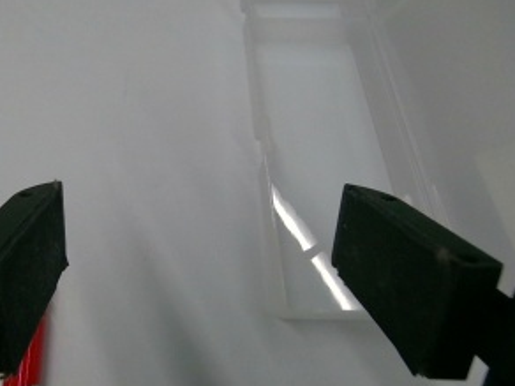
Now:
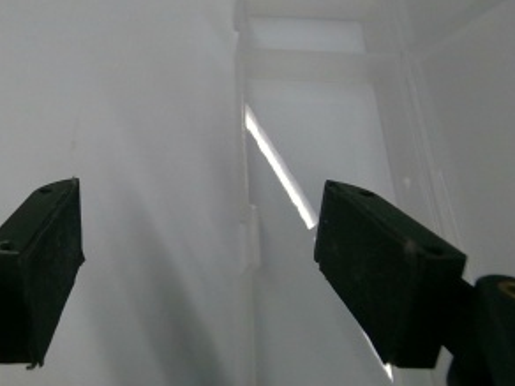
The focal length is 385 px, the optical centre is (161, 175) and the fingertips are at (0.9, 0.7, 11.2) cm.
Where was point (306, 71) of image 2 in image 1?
[298, 36]
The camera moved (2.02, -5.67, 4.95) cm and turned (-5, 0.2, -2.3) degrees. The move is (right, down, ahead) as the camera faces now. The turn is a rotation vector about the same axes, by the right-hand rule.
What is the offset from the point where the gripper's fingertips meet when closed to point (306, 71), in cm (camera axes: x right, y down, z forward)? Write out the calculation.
Match in image 1: (298, 36)
Lens distortion: small
Corrected for the turn = (298, 36) rotated by (5, -0.2, 2.3) degrees = (308, 3)
Parallax in y = 3 - 71 = -68 px
Pixels from centre = 3 - 175 = -172 px
Depth = (focal length · move down - pixels from centre · move ahead) / parallax = (385 · (-5.67) - (-172) · 4.95) / (-68) = (-2182.95 - (-851.4)) / (-68) = -1331.55 / (-68) = 19.6 cm
Right of the camera = (x - centre x) · depth / focal length = (306 - 161) · 19.6 / 385 = 7.4 cm
Down from the camera = (y - centre y) · depth / focal length = (71 - 175) · 19.6 / 385 = -5.3 cm
From the fingertips = (right, down, depth) - fingertips = (7.4, -5.3, 19.6) - (0.9, 0.7, 11.2) = (6.5, -6.0, 8.4) cm
If I closed now, would that point be between the fingertips? no
